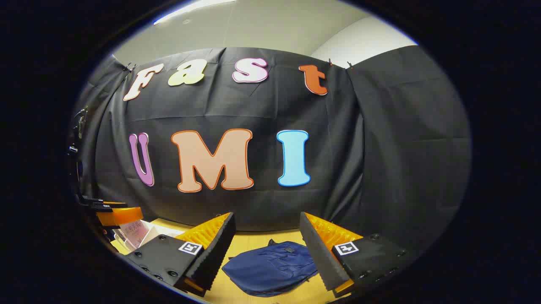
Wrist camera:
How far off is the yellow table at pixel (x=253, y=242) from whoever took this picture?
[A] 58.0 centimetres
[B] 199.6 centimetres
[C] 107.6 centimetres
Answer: [A] 58.0 centimetres
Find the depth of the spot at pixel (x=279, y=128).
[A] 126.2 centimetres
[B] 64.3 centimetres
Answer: [B] 64.3 centimetres
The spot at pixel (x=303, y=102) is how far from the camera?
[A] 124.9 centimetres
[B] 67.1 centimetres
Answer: [B] 67.1 centimetres
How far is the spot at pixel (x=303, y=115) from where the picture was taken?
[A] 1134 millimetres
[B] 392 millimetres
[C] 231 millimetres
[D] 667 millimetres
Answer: [D] 667 millimetres
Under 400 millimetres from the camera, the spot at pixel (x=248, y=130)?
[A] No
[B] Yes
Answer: [A] No
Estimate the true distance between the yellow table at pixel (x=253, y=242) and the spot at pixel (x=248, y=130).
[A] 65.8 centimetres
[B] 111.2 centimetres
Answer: [A] 65.8 centimetres
